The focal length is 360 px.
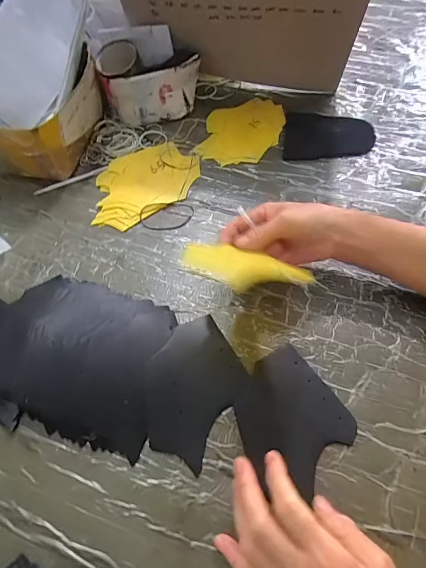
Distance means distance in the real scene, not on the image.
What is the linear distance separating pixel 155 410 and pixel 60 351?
112mm

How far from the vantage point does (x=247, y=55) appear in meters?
0.542

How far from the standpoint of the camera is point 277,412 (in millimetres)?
341

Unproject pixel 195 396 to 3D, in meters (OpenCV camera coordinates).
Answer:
(-0.017, 0.110, 0.349)

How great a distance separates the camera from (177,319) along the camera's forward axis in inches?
15.68

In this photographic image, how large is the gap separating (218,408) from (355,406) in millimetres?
128

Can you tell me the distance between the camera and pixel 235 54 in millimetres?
543

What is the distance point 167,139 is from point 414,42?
471 mm

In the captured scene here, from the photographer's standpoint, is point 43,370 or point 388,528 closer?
point 388,528

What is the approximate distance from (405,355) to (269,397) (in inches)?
5.62

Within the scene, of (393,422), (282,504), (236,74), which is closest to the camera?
(282,504)

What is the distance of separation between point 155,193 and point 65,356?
9.44 inches

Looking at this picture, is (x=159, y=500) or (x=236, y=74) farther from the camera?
(x=236, y=74)

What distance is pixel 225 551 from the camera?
0.280 metres

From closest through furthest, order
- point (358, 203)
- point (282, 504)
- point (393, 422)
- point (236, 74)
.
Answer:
point (282, 504) → point (393, 422) → point (358, 203) → point (236, 74)

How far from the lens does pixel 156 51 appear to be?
1.768 ft

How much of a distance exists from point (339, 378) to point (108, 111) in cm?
51.1

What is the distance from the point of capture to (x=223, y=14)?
0.461 metres

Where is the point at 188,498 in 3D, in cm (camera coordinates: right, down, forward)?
(-2.1, 18.6, 31.1)

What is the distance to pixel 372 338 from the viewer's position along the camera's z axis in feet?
1.215

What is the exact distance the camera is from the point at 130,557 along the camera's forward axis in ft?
0.964

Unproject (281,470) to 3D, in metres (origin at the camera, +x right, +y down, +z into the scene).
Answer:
(0.052, 0.144, 0.277)
